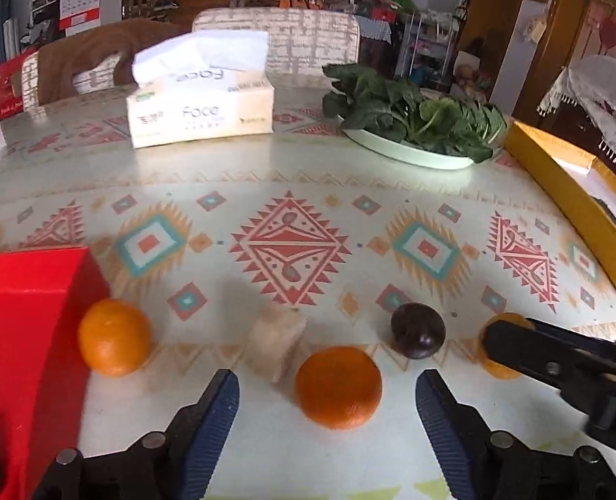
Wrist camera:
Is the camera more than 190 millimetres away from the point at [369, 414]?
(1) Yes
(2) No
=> 2
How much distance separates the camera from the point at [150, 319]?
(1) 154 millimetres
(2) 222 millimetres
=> 1
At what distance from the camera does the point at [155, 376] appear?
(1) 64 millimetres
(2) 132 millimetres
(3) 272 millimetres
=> 2
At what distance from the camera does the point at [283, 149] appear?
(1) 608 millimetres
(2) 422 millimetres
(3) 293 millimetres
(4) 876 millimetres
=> 3
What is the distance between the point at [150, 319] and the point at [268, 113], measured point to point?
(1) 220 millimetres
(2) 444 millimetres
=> 1
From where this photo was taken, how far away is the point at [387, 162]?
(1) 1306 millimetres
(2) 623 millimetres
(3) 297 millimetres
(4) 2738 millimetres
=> 3
